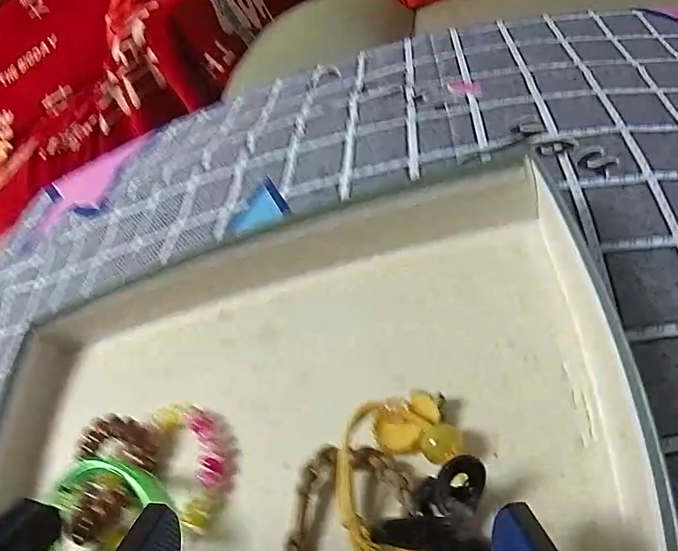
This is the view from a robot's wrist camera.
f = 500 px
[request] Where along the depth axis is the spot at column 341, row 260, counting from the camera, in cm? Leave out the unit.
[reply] 22.2
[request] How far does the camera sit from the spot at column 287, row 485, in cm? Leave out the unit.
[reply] 16.3
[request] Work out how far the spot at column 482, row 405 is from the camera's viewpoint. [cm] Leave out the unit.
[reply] 15.7
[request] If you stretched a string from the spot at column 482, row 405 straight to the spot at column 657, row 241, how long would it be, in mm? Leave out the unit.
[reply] 105
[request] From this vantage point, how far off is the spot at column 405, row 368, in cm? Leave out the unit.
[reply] 17.8
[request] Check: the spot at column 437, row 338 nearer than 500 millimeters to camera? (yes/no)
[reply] Yes
